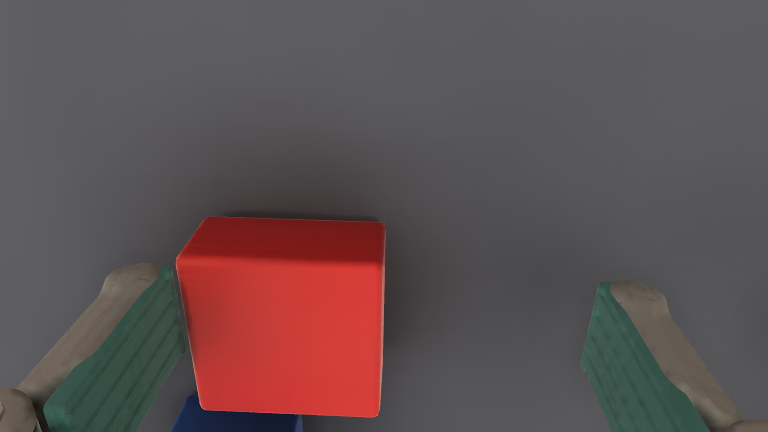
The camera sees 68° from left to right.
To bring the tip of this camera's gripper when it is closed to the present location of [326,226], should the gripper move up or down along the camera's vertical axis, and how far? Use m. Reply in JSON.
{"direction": "up", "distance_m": 0.021}

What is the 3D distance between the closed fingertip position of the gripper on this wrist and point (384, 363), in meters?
0.040

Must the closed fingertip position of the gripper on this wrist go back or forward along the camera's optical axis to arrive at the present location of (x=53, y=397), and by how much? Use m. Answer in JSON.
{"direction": "back", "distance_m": 0.042}

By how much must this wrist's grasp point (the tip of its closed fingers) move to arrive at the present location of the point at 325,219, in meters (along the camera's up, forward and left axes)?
(0.022, 0.013, 0.015)

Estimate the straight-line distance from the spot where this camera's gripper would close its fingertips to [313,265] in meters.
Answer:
0.022

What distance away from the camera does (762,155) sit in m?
0.135

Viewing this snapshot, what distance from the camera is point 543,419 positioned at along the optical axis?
17.6 cm

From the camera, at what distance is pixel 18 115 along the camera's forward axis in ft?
0.452

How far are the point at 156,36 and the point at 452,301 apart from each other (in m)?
0.100

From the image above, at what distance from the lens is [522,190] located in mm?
142

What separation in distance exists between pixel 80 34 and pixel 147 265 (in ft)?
0.179

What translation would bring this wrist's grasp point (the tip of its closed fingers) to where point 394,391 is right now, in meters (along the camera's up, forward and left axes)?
(-0.031, 0.039, -0.004)

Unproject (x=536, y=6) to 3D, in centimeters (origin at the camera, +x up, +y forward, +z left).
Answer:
(4.5, 12.2, -3.3)

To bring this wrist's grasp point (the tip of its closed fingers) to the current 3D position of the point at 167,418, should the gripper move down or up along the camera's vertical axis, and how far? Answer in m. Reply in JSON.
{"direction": "down", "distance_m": 0.042}

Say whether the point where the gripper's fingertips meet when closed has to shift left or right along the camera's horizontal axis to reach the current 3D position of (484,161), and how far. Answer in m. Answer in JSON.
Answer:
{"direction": "right", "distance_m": 0.025}

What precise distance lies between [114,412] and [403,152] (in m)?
0.083

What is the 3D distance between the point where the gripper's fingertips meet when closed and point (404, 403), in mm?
54

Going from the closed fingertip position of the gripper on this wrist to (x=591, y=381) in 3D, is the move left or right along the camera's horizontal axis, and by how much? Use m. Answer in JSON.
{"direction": "right", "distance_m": 0.048}

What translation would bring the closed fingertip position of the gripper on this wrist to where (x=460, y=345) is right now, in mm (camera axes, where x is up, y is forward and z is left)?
(-14, 30, -23)

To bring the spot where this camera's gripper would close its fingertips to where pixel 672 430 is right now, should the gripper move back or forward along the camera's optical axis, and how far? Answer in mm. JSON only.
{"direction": "back", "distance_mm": 42}
